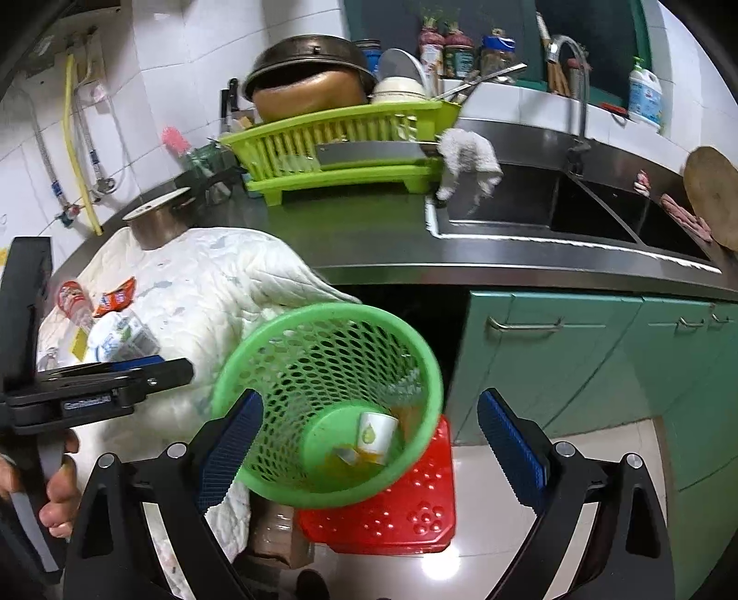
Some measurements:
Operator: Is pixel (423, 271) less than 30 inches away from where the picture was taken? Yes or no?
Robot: yes
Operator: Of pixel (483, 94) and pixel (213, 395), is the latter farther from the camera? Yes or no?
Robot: no
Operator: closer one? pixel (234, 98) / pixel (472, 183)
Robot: pixel (472, 183)
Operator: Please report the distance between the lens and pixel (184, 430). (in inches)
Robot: around 9.6 inches
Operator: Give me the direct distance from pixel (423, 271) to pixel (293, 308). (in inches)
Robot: around 7.6 inches
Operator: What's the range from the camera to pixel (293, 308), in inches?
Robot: around 16.0 inches
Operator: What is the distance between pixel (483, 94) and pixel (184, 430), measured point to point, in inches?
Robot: around 36.0 inches
